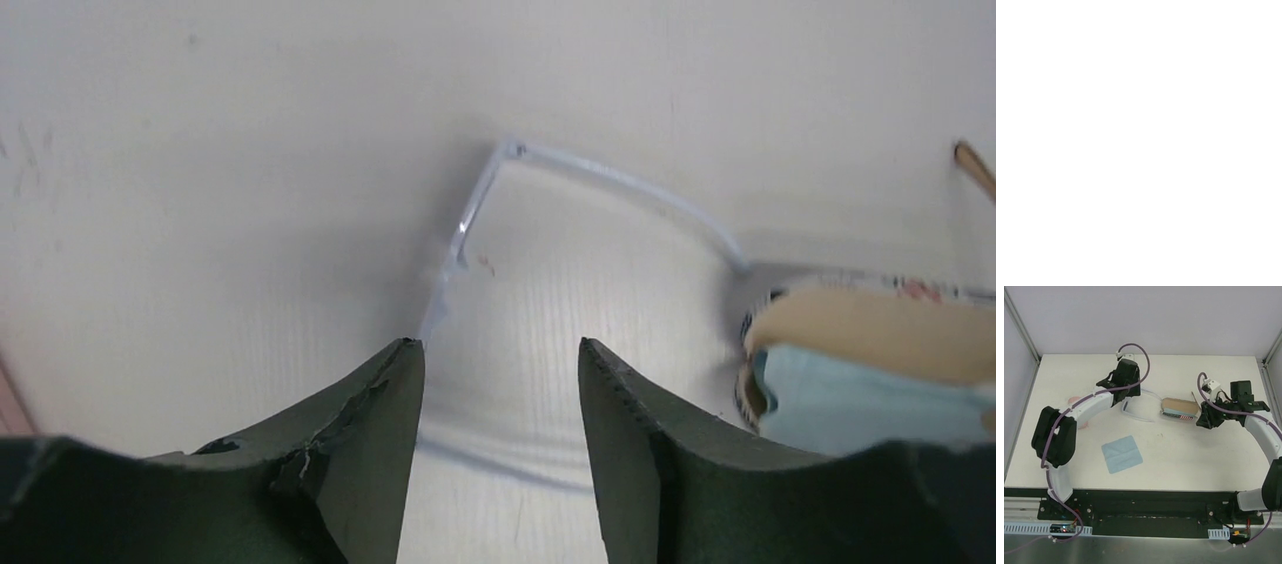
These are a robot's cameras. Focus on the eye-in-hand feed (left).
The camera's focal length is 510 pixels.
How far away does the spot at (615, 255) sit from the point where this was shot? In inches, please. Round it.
Depth: 10 in.
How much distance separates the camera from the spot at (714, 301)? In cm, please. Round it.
Roughly 27 cm.
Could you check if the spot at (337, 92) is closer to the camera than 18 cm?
no
